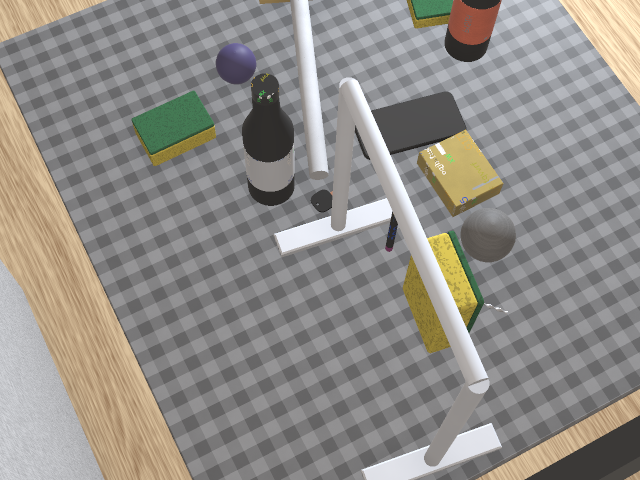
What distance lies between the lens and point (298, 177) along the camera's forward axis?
1243 millimetres

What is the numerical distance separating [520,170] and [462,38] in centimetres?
19.2

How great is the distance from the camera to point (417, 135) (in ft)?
4.14

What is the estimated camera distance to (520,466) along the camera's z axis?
1.85 meters

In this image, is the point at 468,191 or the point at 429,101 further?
the point at 429,101

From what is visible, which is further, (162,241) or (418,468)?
(162,241)

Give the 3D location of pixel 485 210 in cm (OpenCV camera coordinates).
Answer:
(19.9, -3.6, 116.3)

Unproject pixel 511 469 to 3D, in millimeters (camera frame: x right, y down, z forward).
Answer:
(366, 439, 1847)

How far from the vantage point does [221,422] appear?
43.78 inches

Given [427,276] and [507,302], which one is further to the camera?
[507,302]

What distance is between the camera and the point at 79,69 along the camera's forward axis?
1305mm

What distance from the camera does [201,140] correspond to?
1249mm

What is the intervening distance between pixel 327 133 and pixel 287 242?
0.17m

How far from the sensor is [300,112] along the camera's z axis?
1.28m

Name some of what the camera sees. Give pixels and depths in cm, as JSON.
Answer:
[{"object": "ball", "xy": [488, 235], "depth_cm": 114.4}]

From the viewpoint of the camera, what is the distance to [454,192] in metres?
1.20

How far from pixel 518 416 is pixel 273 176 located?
40.2cm

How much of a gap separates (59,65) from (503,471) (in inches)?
43.94
